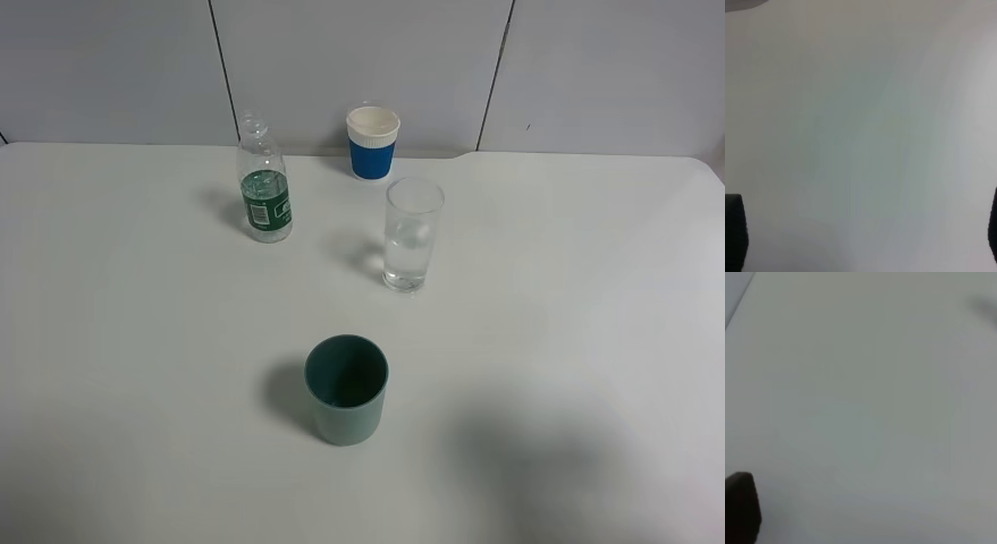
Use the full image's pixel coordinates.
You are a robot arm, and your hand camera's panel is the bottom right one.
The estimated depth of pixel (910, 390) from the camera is 410 mm.
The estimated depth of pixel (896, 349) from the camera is 448 mm.
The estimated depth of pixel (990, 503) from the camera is 329 mm.
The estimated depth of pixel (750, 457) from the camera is 359 mm.
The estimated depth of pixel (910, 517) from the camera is 321 mm.
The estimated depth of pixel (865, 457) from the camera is 359 mm.
